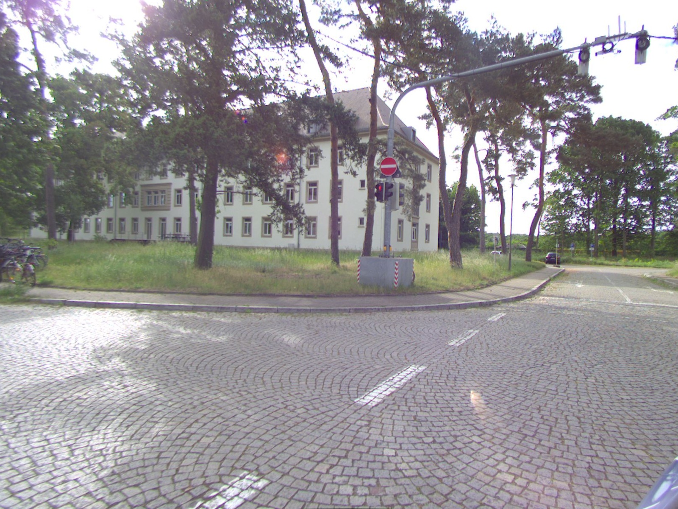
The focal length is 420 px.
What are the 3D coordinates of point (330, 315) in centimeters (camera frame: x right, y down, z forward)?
(-17, 127, 920)

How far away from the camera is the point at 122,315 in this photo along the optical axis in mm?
8417

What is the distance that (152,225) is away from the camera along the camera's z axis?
56.4 m

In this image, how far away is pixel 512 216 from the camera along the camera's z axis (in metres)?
23.1

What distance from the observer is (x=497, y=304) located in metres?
12.1

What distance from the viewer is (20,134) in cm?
1987

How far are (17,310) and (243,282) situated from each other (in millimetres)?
5197

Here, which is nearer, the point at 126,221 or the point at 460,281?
the point at 460,281

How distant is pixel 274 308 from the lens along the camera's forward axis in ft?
32.4

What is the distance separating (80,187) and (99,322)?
4923 centimetres

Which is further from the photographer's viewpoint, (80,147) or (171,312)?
(80,147)

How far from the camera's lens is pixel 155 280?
12302 mm

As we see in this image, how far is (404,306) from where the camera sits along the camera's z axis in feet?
35.2

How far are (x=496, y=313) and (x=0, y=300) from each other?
11.6 metres

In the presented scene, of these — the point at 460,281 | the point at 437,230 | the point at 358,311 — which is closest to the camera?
the point at 358,311

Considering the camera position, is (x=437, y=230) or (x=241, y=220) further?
(x=437, y=230)

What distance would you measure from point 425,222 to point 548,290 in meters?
32.8

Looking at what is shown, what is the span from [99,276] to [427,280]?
35.1ft

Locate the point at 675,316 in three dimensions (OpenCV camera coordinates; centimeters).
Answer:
(806, 142, 985)

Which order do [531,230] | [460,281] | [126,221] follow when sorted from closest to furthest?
[460,281], [531,230], [126,221]

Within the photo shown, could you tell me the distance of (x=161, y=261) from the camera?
16.9 metres

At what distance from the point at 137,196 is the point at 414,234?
38.0m

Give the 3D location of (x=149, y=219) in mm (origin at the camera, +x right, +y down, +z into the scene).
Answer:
(-26003, -4666, 58511)
